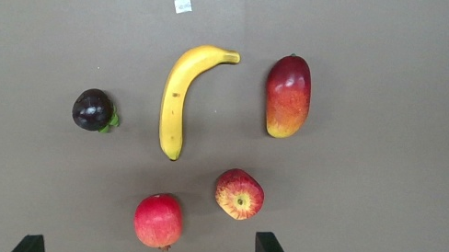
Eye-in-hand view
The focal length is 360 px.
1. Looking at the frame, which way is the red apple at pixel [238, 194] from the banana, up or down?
down
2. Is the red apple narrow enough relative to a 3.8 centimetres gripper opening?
no
